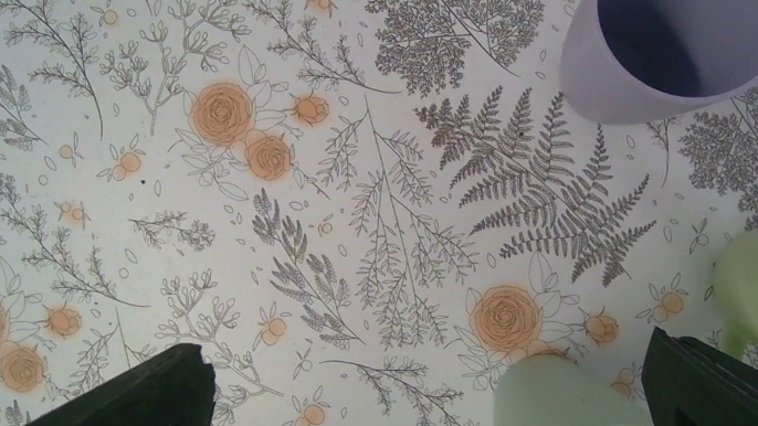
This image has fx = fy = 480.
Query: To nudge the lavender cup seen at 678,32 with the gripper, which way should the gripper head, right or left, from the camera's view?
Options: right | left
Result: right
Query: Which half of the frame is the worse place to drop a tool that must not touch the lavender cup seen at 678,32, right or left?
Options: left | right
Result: right
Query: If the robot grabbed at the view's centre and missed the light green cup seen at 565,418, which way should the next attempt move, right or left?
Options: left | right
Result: right
